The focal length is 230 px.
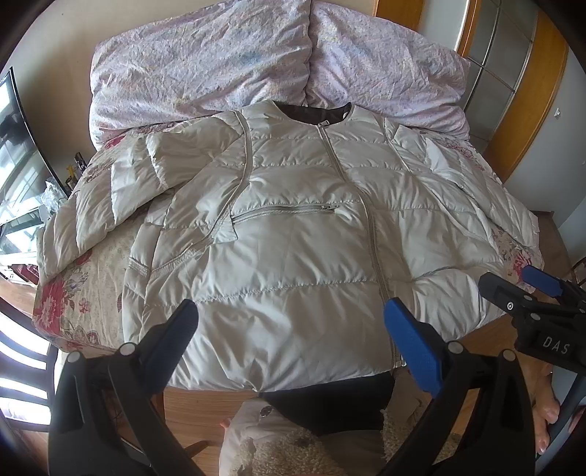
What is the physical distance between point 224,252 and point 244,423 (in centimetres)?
38.6

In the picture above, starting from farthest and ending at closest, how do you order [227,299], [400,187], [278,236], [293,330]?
[400,187]
[278,236]
[227,299]
[293,330]

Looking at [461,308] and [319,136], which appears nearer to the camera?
[461,308]

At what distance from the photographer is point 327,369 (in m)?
0.161

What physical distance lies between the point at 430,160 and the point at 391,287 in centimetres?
33.0

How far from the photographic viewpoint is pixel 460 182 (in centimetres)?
33.8

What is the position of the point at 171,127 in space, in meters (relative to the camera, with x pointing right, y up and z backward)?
(-0.295, 0.274, -0.444)

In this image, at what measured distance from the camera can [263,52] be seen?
38.8 centimetres

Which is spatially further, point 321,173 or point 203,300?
point 321,173

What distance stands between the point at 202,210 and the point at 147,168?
13.8 centimetres

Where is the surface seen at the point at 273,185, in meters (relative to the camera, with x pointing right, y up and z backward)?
(-0.022, 0.065, -0.269)

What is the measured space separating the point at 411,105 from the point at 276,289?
610mm

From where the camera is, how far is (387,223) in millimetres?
274

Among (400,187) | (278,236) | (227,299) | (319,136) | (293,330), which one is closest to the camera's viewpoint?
(293,330)

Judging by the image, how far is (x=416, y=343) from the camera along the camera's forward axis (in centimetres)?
7.3

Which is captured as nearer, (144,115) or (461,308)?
(461,308)

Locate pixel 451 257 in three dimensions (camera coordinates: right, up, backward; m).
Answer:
(0.223, -0.026, -0.255)

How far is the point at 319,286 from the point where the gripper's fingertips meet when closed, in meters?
0.081

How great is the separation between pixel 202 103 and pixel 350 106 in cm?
35.9

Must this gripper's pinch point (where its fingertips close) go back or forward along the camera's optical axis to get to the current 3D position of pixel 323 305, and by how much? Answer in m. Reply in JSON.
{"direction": "forward", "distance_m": 0.063}

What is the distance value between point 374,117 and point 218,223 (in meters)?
0.432

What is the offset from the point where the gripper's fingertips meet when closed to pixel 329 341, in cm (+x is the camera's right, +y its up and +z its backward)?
(3.2, -5.1, -4.1)

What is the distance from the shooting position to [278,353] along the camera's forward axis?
16.1 centimetres

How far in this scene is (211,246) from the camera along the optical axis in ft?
0.785

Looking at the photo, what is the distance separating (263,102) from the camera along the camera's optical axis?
16.99 inches

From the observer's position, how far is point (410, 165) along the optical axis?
37.4 cm

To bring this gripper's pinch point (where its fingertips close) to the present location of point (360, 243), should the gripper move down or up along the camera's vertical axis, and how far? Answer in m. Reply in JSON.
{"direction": "up", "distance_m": 0.030}
